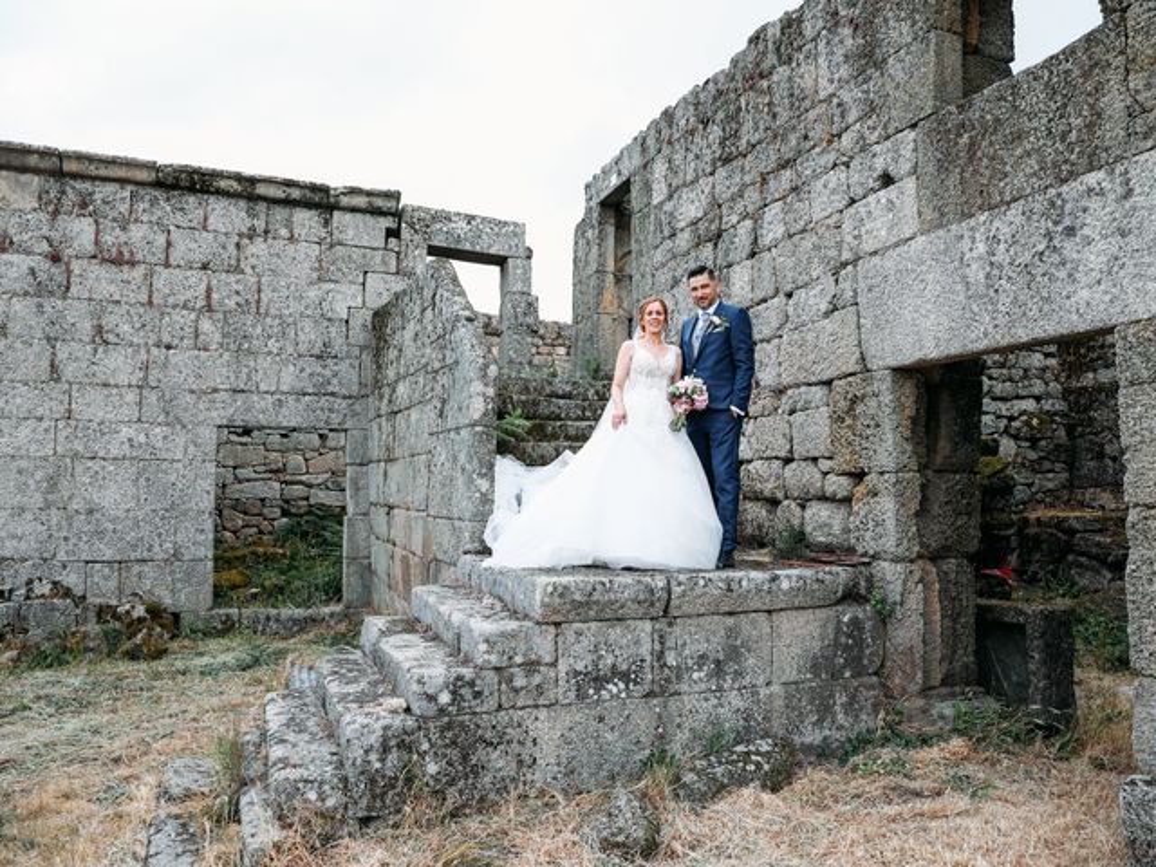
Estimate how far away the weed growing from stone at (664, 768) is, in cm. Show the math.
Opposite edges: (643, 763), (680, 772)
Real size ≈ 16.8 cm
Apparent size = √((680 − 643)² + (772 − 763)²) = 38 px
Focal length ≈ 890 px
Depth = focal length × real size / apparent size = 890 × 16.8 / 38 = 393.5 cm
